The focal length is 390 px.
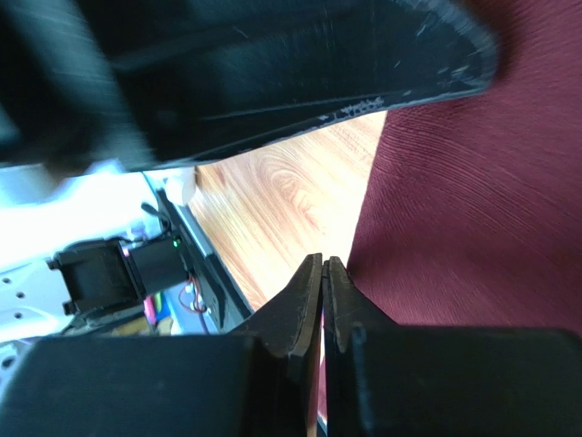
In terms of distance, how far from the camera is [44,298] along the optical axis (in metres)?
0.382

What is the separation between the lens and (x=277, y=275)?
10.90 inches

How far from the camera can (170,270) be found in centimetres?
46.9

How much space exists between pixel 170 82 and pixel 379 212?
0.307 feet

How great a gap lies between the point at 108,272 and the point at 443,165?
1.321 feet

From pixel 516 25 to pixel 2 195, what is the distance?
0.113 metres

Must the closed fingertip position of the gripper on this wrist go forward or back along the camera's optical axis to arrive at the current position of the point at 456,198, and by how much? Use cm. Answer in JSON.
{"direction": "back", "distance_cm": 3.3}

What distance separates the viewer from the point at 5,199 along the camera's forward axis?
7.7cm

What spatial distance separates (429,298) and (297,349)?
3.60 inches

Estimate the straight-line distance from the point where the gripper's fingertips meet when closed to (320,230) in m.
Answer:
0.053

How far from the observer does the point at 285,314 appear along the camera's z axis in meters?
0.089

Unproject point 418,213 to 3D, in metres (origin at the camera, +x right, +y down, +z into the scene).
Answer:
(0.044, -0.002, 0.133)

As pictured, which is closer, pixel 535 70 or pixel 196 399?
pixel 196 399

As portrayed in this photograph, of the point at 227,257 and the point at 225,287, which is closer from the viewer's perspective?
the point at 227,257

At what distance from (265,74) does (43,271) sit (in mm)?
395

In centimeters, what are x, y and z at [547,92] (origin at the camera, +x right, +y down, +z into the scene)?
(5.8, -2.9, 8.4)

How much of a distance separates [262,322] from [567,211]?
0.076 meters

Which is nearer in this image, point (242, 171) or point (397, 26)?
point (397, 26)

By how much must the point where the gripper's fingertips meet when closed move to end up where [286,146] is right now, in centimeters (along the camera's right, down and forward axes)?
(-1.4, -5.4, 5.3)

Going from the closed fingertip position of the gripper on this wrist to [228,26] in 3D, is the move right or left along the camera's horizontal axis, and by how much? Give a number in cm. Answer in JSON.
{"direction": "left", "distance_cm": 2.4}

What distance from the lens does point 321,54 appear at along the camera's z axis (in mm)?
80

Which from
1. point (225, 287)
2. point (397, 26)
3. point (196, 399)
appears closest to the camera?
point (196, 399)

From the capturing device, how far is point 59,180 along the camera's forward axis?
78mm

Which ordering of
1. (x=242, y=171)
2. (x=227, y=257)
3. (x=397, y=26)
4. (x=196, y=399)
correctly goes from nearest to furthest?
(x=196, y=399) < (x=397, y=26) < (x=242, y=171) < (x=227, y=257)

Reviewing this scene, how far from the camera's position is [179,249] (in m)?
0.476

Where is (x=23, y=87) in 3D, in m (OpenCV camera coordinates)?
(-0.048, -0.024, 0.074)

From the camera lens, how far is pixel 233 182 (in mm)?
291
